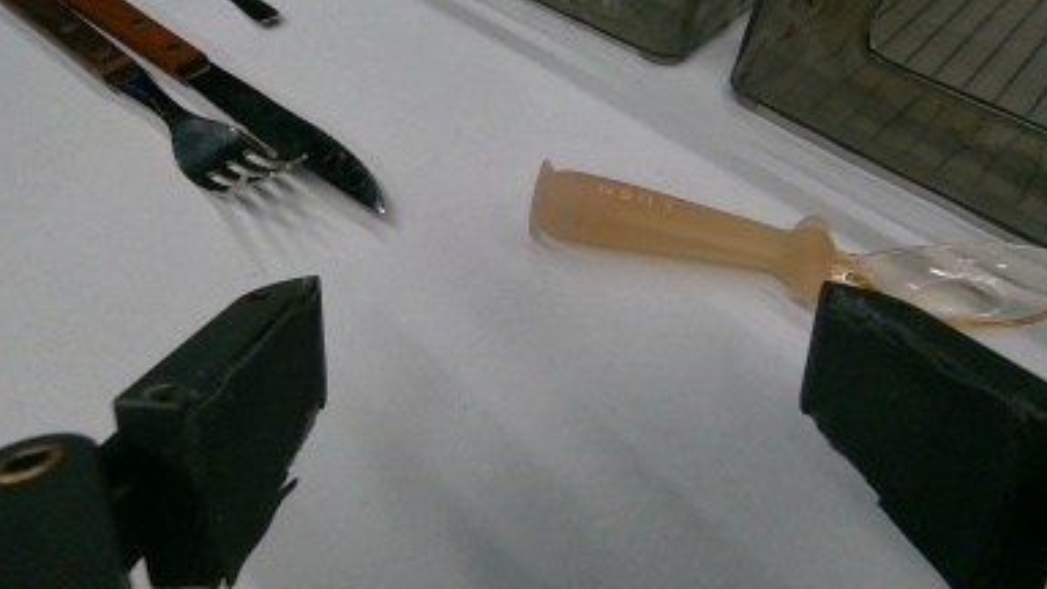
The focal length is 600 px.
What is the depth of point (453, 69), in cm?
21.7
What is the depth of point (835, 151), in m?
0.186
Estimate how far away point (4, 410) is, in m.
0.137
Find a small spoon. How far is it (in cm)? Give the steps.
Position in the image: (982, 282)
Opposite edges: (796, 296), (810, 215)
Size in the image = sqrt((810 - 796)^2 + (296 - 215)^2) = 82 px
Real size ≈ 2.2 cm
Depth = focal length * real size / size in the image = 600 * 2.2 / 82 = 16.1 cm
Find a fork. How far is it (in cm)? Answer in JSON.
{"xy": [224, 159], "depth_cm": 18.5}
